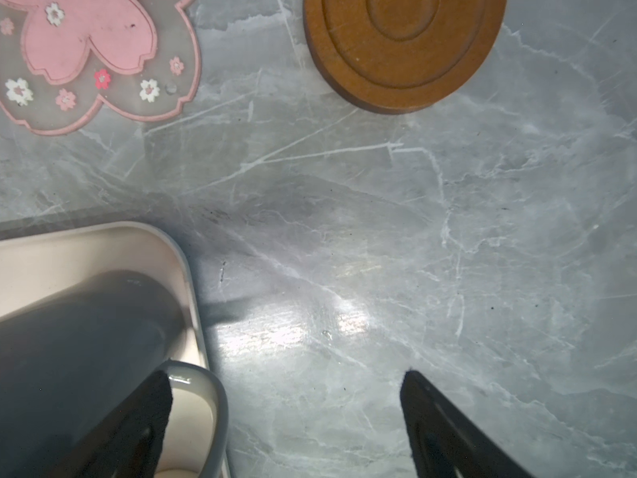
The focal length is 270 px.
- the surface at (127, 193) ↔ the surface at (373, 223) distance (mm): 154
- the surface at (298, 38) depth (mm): 152
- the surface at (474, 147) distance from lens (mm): 178
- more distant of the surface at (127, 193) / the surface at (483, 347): surface at (483, 347)
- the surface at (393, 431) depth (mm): 203
